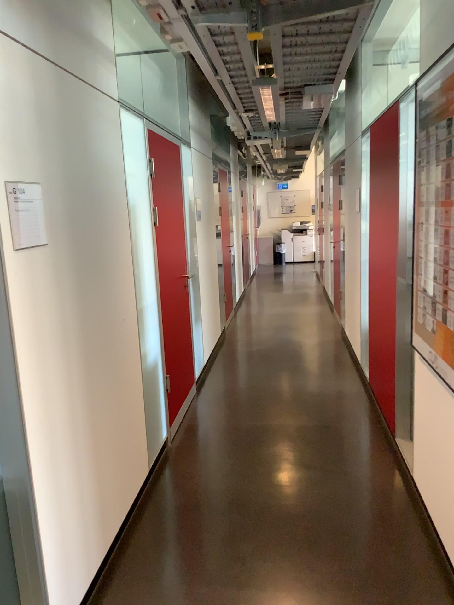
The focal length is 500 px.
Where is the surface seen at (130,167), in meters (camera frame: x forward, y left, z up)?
(2.78, 0.53, 0.71)

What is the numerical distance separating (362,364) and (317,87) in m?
2.42

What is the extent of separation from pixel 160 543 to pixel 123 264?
1.39m

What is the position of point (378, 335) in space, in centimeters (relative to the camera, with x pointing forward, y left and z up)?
(365, -111, -29)

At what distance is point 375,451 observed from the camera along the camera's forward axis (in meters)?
3.23

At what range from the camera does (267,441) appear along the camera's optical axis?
3.42 metres

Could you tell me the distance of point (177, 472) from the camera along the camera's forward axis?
308 centimetres

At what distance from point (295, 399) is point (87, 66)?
9.66 ft

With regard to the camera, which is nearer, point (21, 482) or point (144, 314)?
point (21, 482)

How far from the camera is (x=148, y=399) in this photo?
3012 millimetres

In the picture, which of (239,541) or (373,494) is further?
(373,494)

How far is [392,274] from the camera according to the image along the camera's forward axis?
3266 millimetres

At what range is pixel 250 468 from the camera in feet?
10.1

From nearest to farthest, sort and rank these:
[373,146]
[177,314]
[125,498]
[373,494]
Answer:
[125,498] < [373,494] < [373,146] < [177,314]

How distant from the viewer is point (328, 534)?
2445 millimetres

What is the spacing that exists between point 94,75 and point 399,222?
1.61m

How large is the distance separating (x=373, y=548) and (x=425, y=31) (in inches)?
90.0

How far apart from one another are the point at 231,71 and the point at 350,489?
94.7 inches

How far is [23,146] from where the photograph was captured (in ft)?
5.38

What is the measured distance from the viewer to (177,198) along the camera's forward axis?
3.89 m

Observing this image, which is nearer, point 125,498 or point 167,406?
point 125,498

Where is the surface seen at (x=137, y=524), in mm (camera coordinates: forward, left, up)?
(2588, 458, -1179)

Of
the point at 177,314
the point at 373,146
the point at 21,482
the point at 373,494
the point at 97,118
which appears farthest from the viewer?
the point at 177,314
